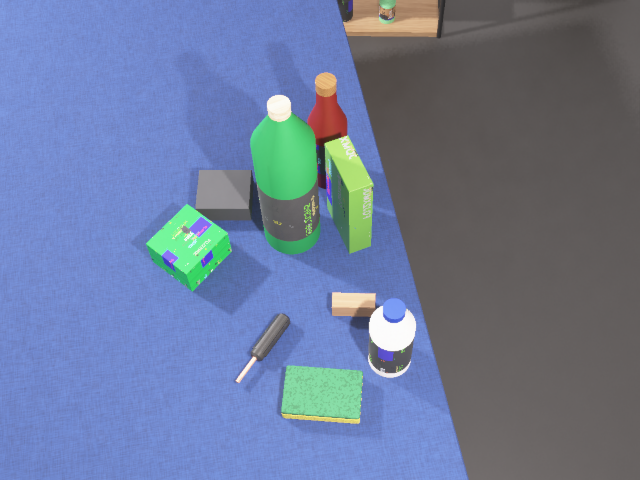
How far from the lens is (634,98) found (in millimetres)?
2398

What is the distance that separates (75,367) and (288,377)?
314 millimetres

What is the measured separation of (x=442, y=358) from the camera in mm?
2034

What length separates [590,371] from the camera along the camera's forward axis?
2008 mm

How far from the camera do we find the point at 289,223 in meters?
1.289

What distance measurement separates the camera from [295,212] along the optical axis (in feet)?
4.151

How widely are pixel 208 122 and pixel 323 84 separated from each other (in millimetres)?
328

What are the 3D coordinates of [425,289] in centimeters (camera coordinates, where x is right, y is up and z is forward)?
(25.4, -11.9, 212.5)

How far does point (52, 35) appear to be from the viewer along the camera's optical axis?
1.615m

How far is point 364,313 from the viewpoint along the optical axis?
1.300 meters

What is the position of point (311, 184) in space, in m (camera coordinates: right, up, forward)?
(-0.012, 0.078, 1.235)

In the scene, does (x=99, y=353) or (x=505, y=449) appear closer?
(x=99, y=353)

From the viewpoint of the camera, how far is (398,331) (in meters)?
1.153

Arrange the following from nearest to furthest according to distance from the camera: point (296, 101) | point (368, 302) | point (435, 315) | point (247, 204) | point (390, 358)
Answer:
point (390, 358) < point (368, 302) < point (247, 204) < point (296, 101) < point (435, 315)

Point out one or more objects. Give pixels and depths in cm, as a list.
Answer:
- screwdriver [267, 341]: 127.2 cm
- box [189, 247]: 131.4 cm

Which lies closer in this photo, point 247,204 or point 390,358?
point 390,358

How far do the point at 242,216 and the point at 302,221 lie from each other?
0.138 m

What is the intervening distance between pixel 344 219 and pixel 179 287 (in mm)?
273
